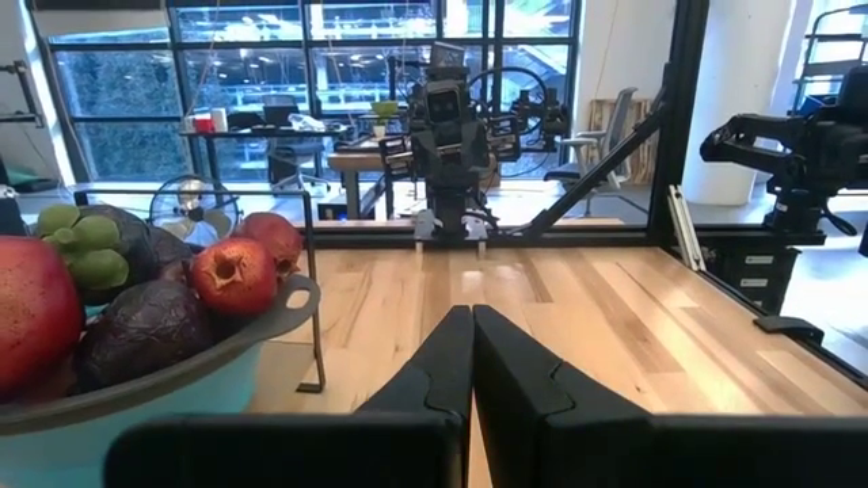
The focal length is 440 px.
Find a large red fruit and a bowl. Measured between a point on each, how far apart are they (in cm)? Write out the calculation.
Large red fruit: at (41, 307), depth ≈ 19.2 cm
Bowl: at (58, 434), depth ≈ 20.1 cm
Offset across the image ≈ 6.0 cm
Depth offset = 20.1 - 19.2 = 0.9 cm
Total distance = √(offset across the image² + depth offset²) = √(6.0² + 0.9²) = 6.1 cm
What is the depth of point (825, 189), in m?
0.72
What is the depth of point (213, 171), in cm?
428.9
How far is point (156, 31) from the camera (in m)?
4.00
